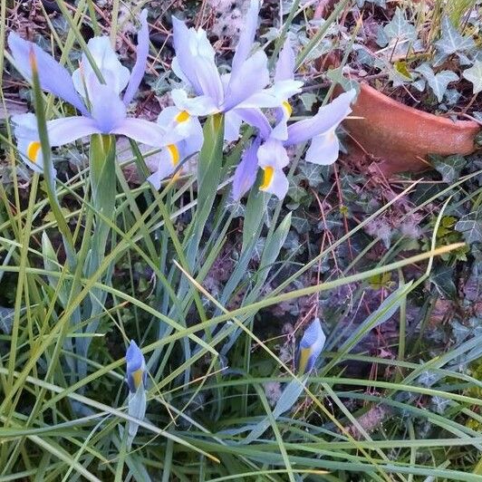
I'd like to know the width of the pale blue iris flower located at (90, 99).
~3.8 in

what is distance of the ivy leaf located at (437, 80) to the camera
~28.2 in

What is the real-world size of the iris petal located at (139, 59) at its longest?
~1.9 in

